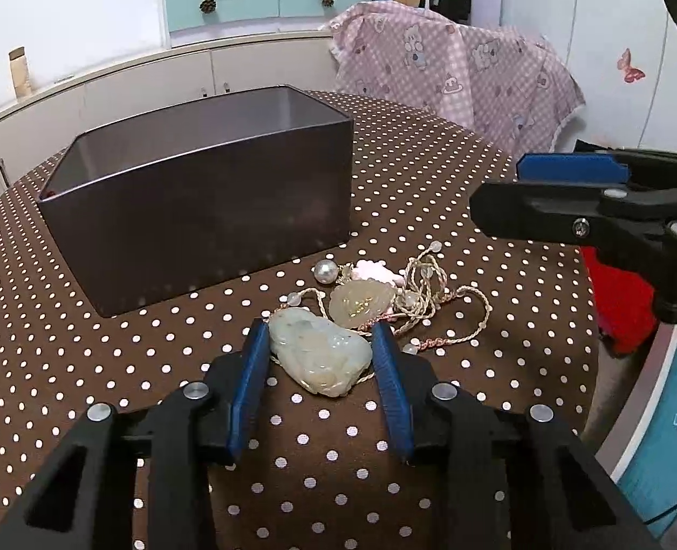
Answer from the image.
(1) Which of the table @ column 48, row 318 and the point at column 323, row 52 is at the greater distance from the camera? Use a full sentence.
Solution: In terms of distance to the camera, between the table @ column 48, row 318 and the point at column 323, row 52 the larger belongs to the point at column 323, row 52.
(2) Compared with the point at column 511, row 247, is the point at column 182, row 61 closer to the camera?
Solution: No
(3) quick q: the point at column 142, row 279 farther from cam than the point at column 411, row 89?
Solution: No
